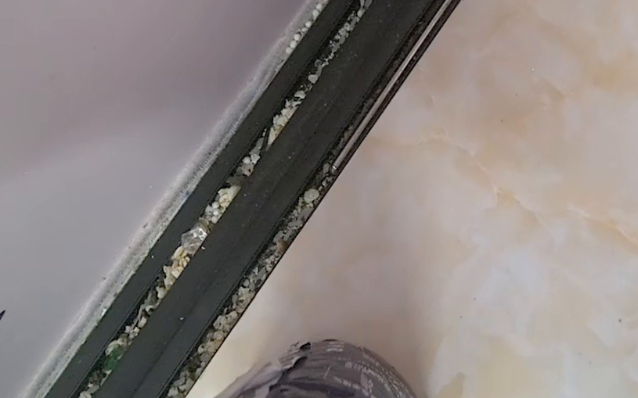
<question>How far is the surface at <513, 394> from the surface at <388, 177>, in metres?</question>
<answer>Best guess: 0.088 metres.</answer>
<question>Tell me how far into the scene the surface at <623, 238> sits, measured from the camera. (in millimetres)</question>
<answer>About 194 millimetres from the camera.</answer>
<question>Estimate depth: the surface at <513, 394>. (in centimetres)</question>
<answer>Around 19.3 centimetres.</answer>
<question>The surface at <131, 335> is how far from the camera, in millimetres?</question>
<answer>Maybe 263 millimetres.</answer>
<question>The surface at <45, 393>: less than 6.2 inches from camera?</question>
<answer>No.</answer>
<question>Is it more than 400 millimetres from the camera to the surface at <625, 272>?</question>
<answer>No.</answer>
